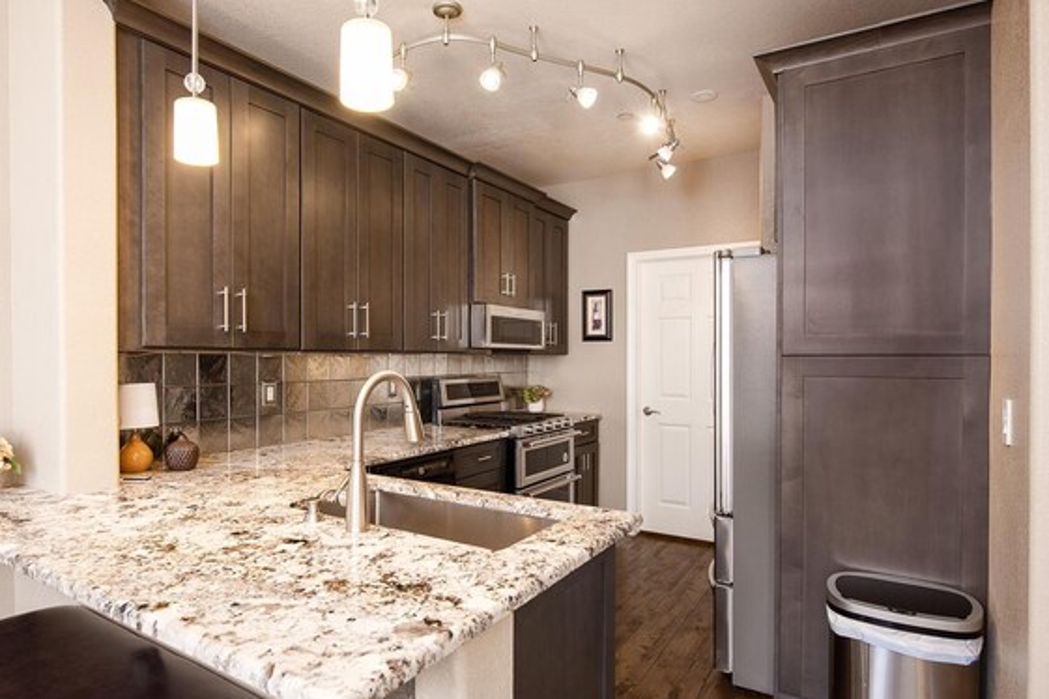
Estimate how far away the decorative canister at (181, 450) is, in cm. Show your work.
Edge pixels: (180, 430), (180, 471)
True size ~ 15.9 cm
Size in pixels = 471 - 430 = 41 px
Focal length ~ 630 px
Depth = focal length * true size / size in pixels = 630 * 15.9 / 41 = 244.3 cm
